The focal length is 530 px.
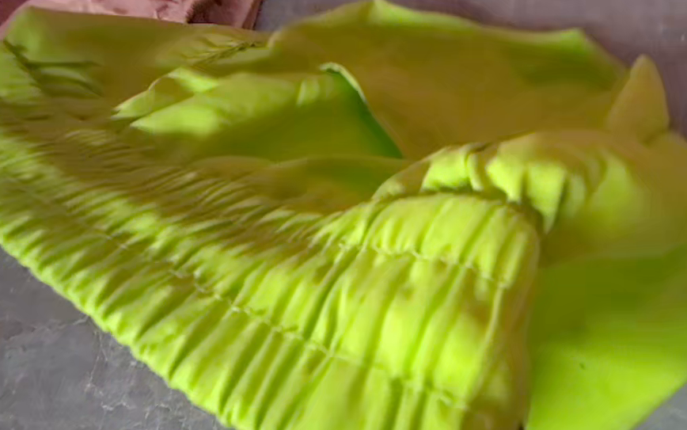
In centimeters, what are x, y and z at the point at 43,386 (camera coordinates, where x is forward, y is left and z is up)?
(50.3, 22.0, -11.9)

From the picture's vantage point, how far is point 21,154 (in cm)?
20.5

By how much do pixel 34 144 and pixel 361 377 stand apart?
0.527ft

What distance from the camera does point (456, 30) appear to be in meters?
0.360

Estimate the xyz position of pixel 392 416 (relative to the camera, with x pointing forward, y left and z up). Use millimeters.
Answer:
(91, -9, -30)

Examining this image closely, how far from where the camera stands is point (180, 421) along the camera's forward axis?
0.429m

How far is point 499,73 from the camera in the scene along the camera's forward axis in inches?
13.48

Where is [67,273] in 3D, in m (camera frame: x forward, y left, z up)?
(0.143, 0.059, -0.011)

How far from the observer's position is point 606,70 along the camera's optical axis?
0.328m

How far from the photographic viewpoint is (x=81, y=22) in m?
0.262

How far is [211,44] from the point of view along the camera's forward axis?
267mm

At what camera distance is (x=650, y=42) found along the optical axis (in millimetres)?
329

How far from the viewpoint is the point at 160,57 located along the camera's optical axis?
261mm
